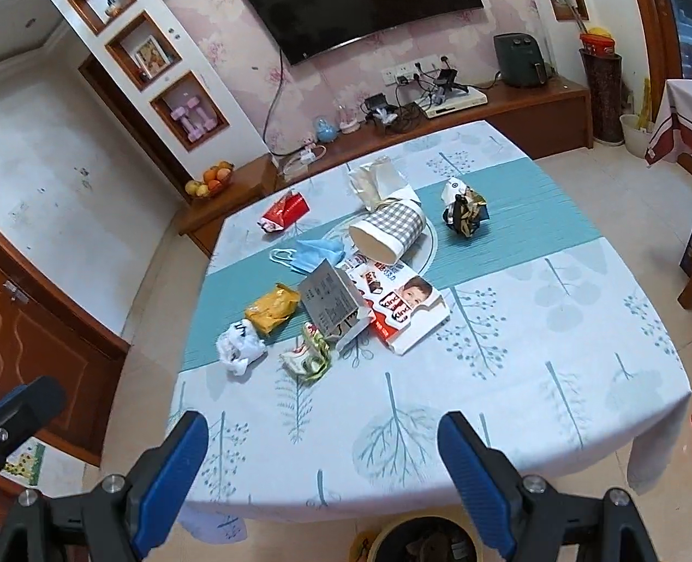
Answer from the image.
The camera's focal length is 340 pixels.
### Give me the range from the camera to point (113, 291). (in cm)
199.8 cm

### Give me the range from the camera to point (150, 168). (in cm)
280.1 cm

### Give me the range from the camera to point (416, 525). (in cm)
56.7 cm

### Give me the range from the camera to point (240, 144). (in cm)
160.3 cm

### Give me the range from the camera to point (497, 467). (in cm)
7.6 cm

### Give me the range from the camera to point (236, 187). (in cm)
146.3 cm

